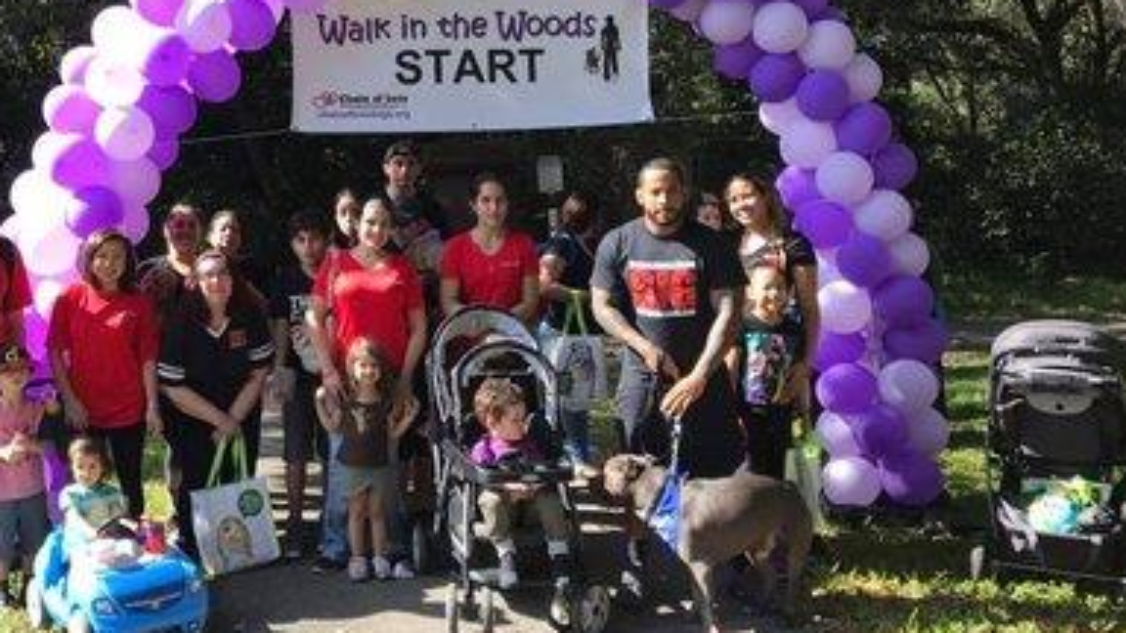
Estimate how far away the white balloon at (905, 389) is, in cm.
685.9
